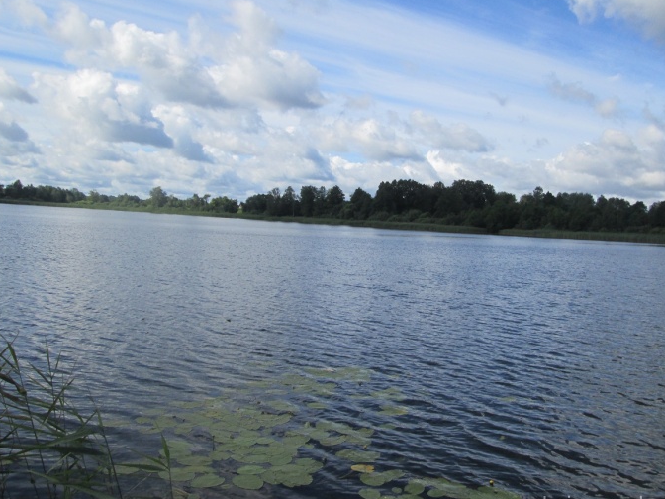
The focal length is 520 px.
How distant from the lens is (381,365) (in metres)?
15.3

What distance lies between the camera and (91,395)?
38.5 feet

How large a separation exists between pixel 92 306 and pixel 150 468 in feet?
56.8

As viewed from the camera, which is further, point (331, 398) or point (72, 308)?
point (72, 308)

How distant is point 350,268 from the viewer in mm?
41177

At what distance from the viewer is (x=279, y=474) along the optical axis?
28.2ft

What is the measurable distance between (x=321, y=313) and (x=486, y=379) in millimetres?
9644

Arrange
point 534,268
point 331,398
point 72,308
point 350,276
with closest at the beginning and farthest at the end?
point 331,398 < point 72,308 < point 350,276 < point 534,268

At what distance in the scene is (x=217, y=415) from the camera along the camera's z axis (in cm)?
1081

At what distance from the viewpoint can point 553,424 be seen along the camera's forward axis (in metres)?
11.6

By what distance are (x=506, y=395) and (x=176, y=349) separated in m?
9.53

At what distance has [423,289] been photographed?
105ft

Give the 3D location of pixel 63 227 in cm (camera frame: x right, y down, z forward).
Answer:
(-3664, -302, 7128)

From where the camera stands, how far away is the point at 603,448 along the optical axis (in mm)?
10507

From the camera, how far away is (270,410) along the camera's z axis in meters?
11.3

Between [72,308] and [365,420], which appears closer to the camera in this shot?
[365,420]

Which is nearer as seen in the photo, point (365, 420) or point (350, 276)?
point (365, 420)

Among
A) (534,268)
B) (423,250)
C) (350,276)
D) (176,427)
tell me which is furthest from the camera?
(423,250)

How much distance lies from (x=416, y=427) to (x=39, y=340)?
11795mm

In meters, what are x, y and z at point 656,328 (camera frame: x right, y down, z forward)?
(14.50, 3.53, 23.35)

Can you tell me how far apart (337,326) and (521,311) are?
10862 mm

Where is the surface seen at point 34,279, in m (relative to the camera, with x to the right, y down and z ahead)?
(-14.89, 1.51, 26.17)

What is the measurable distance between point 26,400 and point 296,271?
30791mm
